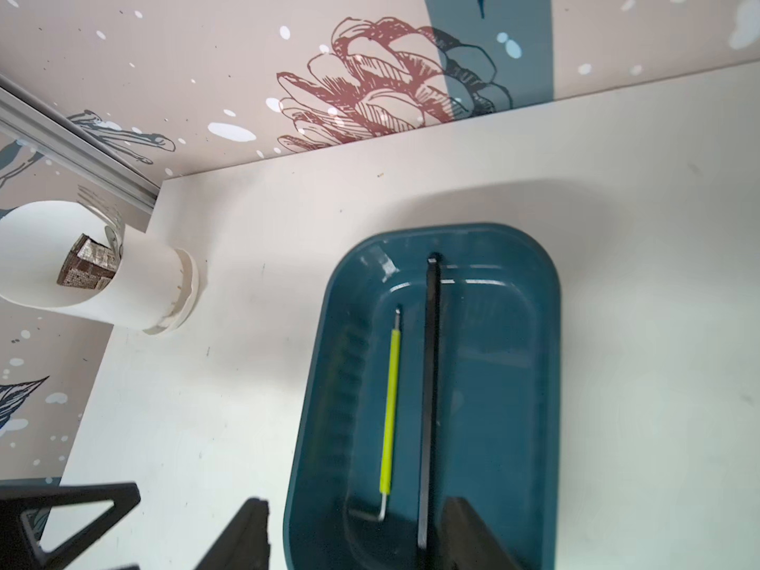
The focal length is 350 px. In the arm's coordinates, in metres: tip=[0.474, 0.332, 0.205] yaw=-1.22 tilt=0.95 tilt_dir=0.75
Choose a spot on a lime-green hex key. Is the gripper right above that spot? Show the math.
Lime-green hex key: pixel (397, 327)
Spot straight below the gripper: (478, 486)
Offset right in the image ~ -0.051 m
Offset up in the image ~ 0.114 m
Image right, in the arm's axes = (cos(yaw), sin(yaw)) = (cos(-1.22), sin(-1.22)) = (0.344, -0.939)
Image up, in the arm's axes = (-sin(yaw), cos(yaw)) = (0.939, 0.344)
Move = offset right * image right + offset up * image up = -0.051 * (0.344, -0.939) + 0.114 * (0.939, 0.344) = (0.090, 0.087) m
New position = tip + move = (0.474, 0.332) + (0.090, 0.087) = (0.564, 0.419) m
Length of the move = sqrt(0.090**2 + 0.087**2) = 0.125 m
Lined up (within 0.02 m)? 0.125 >= 0.02, so no
